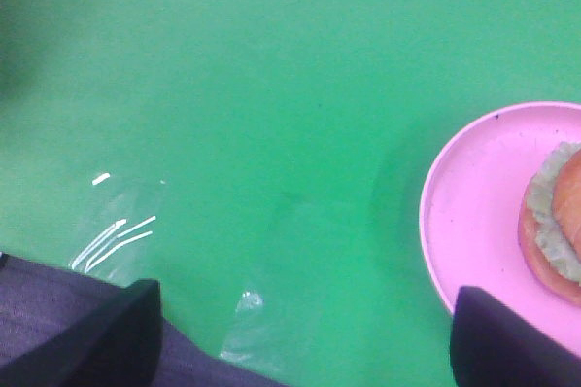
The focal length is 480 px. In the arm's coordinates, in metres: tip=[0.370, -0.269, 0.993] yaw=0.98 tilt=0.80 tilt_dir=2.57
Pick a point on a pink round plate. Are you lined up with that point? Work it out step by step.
Pink round plate: at (475, 208)
Going straight down, the gripper lands at: (308, 381)
Error right in the image ≈ 0.124 m
Error up in the image ≈ 0.118 m
Image right, in the arm's axes = (cos(yaw), sin(yaw)) = (cos(0.98), sin(0.98)) = (0.557, 0.830)
Image up, in the arm's axes = (-sin(yaw), cos(yaw)) = (-0.830, 0.557)
Move = error right × image right + error up × image up = 0.124 × (0.557, 0.830) + 0.118 × (-0.830, 0.557) = (-0.029, 0.169) m
Target = tip + move = (0.370, -0.269) + (-0.029, 0.169) = (0.341, -0.100) m
Length of the move = √((-0.029)² + 0.169²) = 0.171 m
Lined up (within 0.02 m)? 0.171 ≥ 0.02, so no
